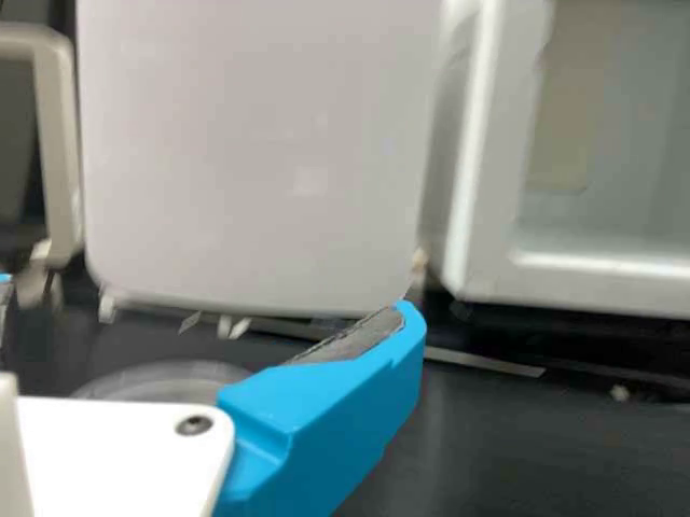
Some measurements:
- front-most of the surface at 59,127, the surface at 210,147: The surface at 210,147
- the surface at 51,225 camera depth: 49 cm
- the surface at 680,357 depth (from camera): 35 cm
